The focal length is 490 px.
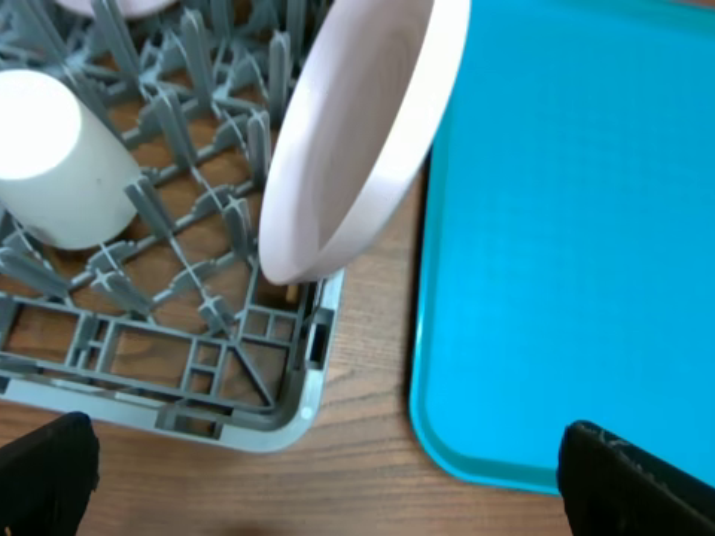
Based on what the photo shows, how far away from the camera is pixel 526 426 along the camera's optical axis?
1.103 feet

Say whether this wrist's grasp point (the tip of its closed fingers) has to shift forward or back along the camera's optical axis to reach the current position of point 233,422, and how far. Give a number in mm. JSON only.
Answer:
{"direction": "forward", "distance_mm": 132}

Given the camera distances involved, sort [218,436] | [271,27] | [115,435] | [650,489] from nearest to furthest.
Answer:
[650,489]
[218,436]
[115,435]
[271,27]

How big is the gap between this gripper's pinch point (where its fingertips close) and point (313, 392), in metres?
0.13

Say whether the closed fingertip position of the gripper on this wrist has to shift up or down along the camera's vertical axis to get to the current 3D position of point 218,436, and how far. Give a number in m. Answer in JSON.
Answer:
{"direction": "down", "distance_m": 0.041}

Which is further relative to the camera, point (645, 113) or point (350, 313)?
point (645, 113)

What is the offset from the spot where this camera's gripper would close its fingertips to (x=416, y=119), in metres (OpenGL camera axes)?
(0.025, 0.083, -0.065)

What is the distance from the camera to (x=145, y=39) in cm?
34.5

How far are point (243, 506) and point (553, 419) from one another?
0.21 metres

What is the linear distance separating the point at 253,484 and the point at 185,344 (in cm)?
9.8

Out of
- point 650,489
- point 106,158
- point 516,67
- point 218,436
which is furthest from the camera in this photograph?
point 516,67

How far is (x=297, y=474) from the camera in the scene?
305 millimetres

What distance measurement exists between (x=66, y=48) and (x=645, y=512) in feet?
1.30

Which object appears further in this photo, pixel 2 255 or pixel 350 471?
pixel 350 471

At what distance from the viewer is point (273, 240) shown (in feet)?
0.91

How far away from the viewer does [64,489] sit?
0.265ft

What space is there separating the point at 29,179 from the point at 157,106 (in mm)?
77

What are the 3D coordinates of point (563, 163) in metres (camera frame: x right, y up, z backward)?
(0.163, 0.084, -0.393)

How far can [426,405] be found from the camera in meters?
0.33

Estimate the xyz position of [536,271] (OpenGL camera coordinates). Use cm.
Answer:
(13.2, -0.3, -36.6)

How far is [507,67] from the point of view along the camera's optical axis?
1.337ft

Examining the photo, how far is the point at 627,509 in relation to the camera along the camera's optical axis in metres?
0.08

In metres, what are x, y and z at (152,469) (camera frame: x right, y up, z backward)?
(-0.127, -0.125, -0.291)

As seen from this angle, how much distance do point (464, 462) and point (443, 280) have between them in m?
0.12

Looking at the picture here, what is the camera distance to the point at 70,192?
23.2 cm

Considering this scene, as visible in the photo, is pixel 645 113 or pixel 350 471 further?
pixel 645 113

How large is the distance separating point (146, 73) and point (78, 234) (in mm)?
138
